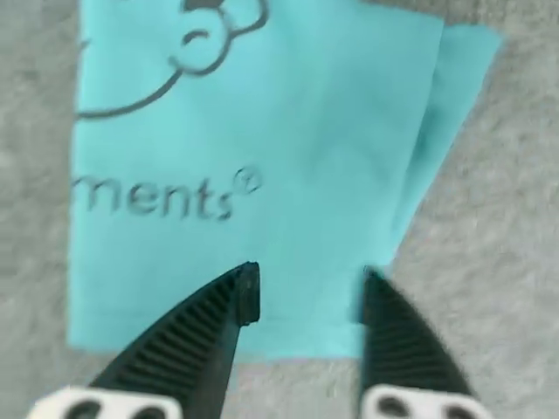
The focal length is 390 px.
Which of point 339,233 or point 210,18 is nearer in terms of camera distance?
point 210,18

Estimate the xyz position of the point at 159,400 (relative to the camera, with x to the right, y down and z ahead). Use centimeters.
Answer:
(-2.5, 3.7, 7.6)

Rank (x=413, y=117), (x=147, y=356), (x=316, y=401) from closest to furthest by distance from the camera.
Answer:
(x=147, y=356) < (x=413, y=117) < (x=316, y=401)

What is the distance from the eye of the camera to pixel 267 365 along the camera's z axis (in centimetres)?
21.7

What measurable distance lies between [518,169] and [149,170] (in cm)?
18.4

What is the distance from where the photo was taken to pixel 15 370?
0.655ft

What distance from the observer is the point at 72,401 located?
7.3 centimetres

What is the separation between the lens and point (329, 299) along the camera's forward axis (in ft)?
0.678

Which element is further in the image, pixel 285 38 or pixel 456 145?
pixel 456 145

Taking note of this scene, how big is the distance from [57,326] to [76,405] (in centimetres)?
14.6

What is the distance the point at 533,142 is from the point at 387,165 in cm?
7.9

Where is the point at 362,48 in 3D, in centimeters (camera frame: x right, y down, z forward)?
(3.4, -7.3, 18.0)

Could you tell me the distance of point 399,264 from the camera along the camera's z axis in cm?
21.2

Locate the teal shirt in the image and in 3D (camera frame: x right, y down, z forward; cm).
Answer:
(244, 156), at (-2.0, -2.5, 18.2)

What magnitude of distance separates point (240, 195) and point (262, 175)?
0.045 ft

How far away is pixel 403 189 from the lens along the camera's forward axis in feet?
0.650

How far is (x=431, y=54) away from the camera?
0.182m

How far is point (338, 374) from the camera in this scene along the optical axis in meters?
0.224
